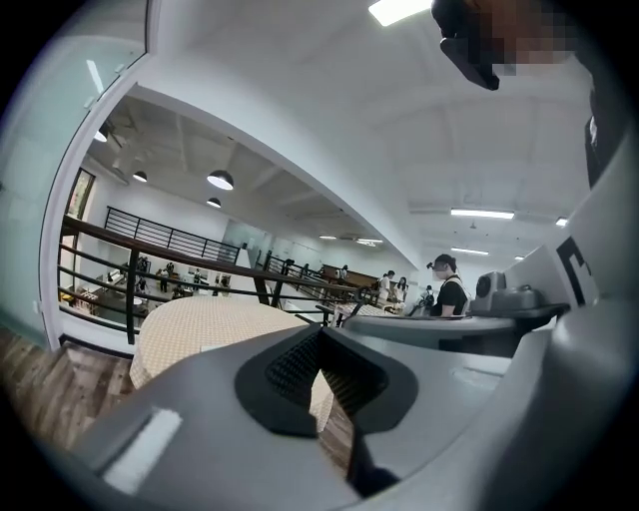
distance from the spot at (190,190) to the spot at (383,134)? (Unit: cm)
694.6
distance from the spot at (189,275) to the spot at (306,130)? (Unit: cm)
852.7
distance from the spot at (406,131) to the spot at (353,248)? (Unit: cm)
588.8
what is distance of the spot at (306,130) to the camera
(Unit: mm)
1565
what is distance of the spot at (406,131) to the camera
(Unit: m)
1.965
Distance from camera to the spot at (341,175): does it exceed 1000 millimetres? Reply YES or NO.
YES
